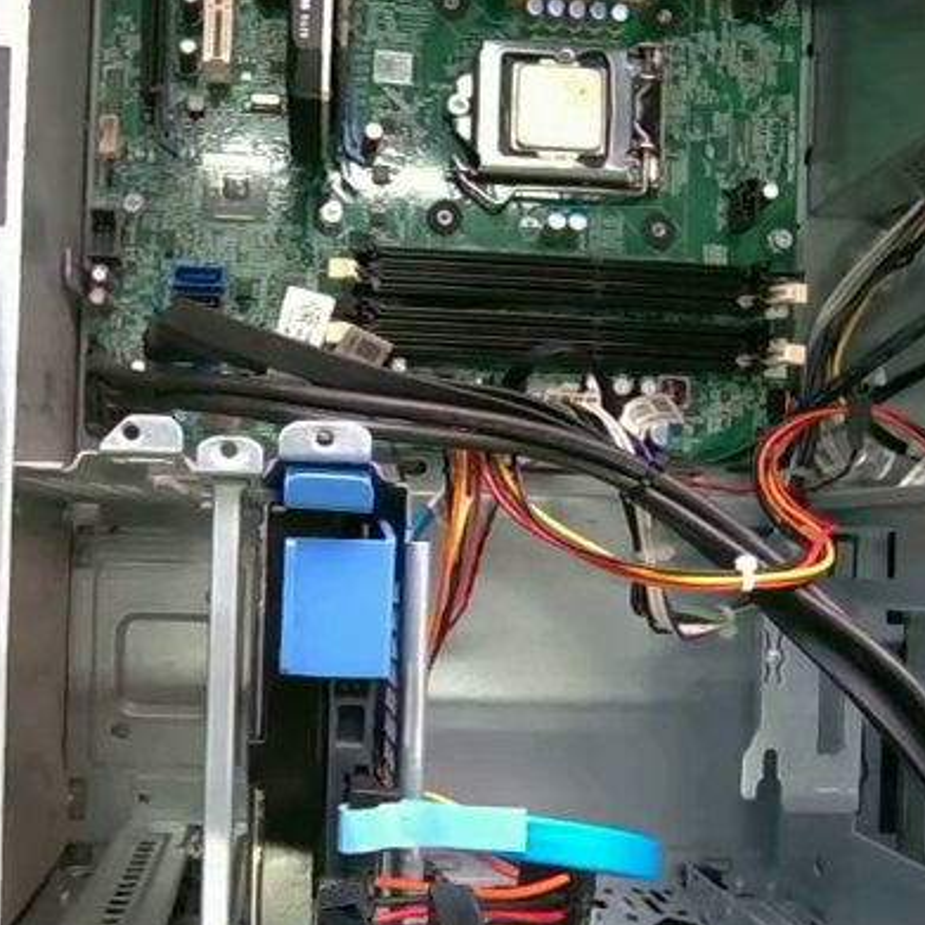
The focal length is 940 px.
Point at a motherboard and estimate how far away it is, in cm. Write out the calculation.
Pixel: (469, 171)
Edge pixels: (89, 209), (796, 215)
Size in the image = sqrt((796 - 89)**2 + (215 - 209)**2) = 707 px
Actual size ~ 24.6 cm
Depth = focal length * actual size / size in the image = 940 * 24.6 / 707 = 32.7 cm
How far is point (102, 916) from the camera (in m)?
0.24
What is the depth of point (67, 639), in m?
0.32
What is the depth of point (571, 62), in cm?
31.9
